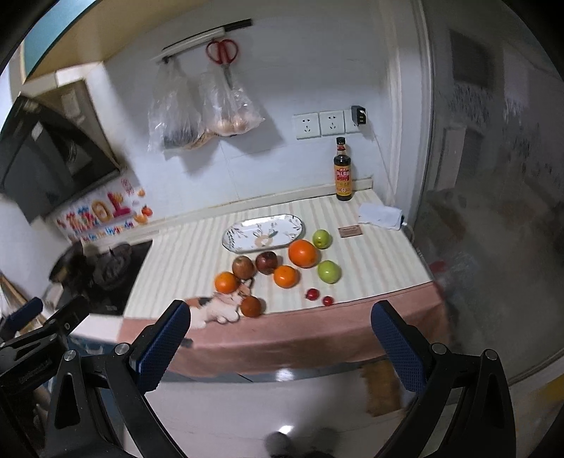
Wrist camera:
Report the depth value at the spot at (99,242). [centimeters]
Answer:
Maybe 94.5 centimeters.
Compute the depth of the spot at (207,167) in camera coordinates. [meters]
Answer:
Close to 0.758 meters.
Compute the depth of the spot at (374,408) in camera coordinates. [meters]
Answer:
Roughly 0.694 meters.
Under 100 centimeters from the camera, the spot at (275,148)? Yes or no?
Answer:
yes
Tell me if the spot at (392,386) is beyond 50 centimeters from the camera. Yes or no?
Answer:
yes
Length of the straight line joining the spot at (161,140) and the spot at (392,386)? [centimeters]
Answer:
132.9 centimeters or so.
